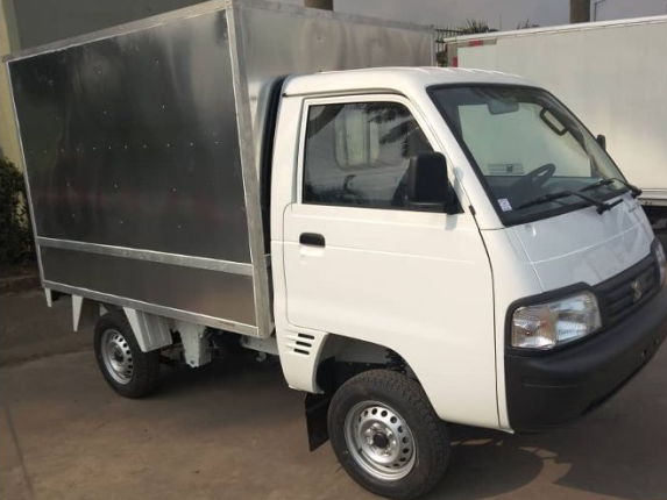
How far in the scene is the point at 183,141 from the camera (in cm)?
395

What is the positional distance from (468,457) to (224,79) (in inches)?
107

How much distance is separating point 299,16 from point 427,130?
126cm

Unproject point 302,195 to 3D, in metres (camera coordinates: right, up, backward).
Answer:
(-0.18, 0.31, -3.53)

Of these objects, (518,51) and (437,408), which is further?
(518,51)

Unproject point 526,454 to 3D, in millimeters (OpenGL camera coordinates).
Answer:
(1200, -1268, -3865)

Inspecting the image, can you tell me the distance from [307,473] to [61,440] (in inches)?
77.4

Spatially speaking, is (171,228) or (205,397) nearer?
(171,228)

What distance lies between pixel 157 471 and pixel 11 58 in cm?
357

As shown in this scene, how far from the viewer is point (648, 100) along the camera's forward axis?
8328mm

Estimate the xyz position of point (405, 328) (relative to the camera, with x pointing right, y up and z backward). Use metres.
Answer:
(0.37, -0.40, -3.17)

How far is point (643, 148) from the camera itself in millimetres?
8484

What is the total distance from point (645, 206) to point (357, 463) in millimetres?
6880

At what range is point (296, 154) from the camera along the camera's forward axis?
3.53 m

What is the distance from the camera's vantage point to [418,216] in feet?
10.1

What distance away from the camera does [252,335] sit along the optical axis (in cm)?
381

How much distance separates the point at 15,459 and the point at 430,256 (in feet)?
10.8

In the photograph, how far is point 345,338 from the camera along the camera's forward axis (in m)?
3.69

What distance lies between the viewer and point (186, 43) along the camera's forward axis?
373 centimetres

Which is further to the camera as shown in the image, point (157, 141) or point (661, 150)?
point (661, 150)

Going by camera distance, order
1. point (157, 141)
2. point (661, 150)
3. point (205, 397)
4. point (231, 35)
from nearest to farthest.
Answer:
point (231, 35) < point (157, 141) < point (205, 397) < point (661, 150)

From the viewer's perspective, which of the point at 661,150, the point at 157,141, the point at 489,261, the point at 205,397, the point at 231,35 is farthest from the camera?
the point at 661,150

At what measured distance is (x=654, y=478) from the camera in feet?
11.5
